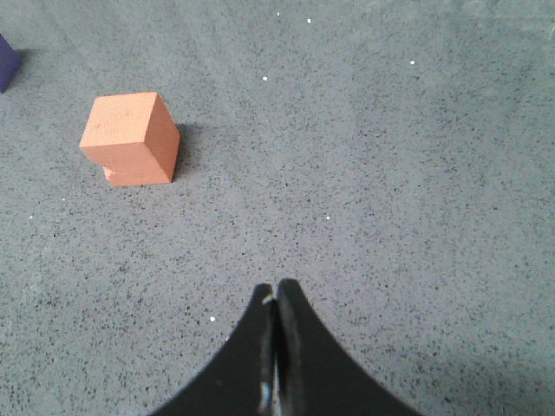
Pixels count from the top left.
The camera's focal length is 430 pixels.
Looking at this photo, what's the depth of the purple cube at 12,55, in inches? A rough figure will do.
That's 21 in.
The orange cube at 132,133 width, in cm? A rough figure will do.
Looks like 9 cm.
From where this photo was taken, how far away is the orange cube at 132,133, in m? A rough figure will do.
Looks like 0.36 m.
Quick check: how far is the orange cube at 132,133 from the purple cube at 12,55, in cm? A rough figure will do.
Best guess: 30 cm.
